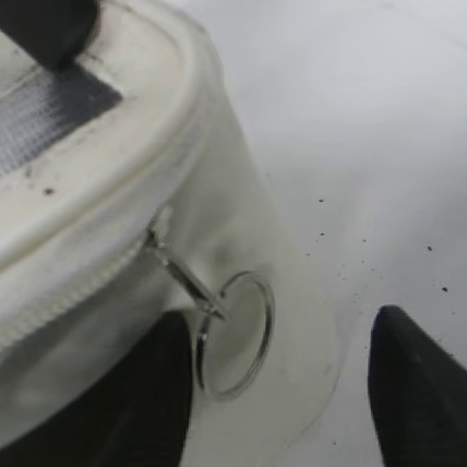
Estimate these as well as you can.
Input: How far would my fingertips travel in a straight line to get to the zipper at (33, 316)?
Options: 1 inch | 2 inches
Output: 2 inches
